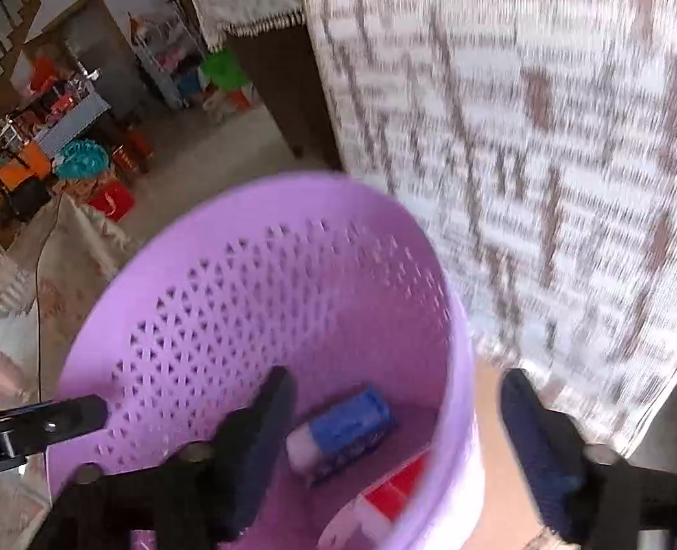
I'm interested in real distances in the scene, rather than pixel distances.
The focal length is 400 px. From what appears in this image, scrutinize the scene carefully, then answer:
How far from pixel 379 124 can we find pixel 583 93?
0.214 meters

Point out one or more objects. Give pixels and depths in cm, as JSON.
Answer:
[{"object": "round lilac plastic wastebasket", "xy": [196, 314], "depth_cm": 23.8}]

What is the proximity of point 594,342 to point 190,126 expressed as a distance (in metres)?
3.474

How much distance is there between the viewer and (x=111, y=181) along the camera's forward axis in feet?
7.812

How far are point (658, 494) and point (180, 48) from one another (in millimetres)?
4266

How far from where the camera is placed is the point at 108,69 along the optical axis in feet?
11.974

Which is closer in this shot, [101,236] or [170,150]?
[101,236]

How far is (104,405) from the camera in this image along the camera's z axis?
185mm

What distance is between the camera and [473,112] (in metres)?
0.261

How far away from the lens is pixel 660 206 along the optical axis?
177 millimetres

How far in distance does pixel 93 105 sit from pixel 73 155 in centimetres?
56.0

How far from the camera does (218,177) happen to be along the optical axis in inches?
84.74

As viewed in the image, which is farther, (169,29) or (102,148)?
(169,29)

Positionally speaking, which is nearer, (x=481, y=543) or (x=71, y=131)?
(x=481, y=543)

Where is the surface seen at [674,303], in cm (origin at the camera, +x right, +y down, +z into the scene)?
(22.7, 2.1, 20.0)

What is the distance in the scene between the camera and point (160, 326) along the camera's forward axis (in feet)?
0.753

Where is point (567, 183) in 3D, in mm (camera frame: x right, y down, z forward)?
(152, -62, 231)

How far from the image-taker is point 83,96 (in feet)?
7.651
